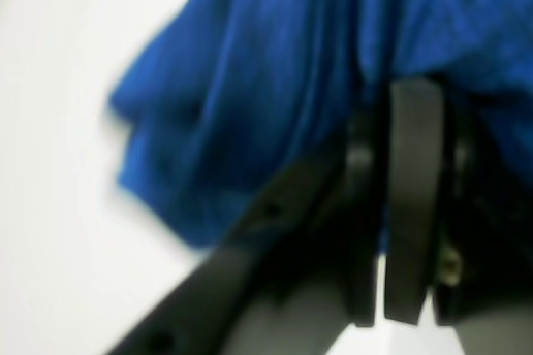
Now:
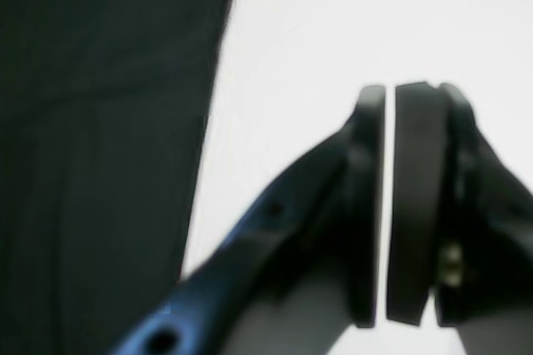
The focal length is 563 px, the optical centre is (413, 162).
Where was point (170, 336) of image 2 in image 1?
on the gripper
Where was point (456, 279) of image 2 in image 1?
on the gripper
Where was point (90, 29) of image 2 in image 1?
out of view
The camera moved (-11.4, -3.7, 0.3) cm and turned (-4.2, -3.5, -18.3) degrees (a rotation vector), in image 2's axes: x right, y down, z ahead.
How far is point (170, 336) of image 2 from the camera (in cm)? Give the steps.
Same point in image 1: it moves with the camera, so can't triangulate
Estimated depth ≈ 6.5 cm
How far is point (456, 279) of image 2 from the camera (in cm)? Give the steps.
Same point in image 1: it moves with the camera, so can't triangulate
Estimated depth ≈ 9.9 cm
